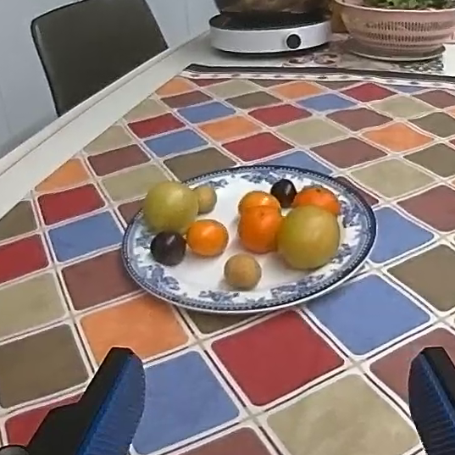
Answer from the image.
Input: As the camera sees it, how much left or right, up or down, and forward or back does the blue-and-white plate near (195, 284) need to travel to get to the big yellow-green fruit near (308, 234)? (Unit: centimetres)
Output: right: 8.7 cm, up: 3.9 cm, back: 0.9 cm
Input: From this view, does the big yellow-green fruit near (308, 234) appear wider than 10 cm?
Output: no
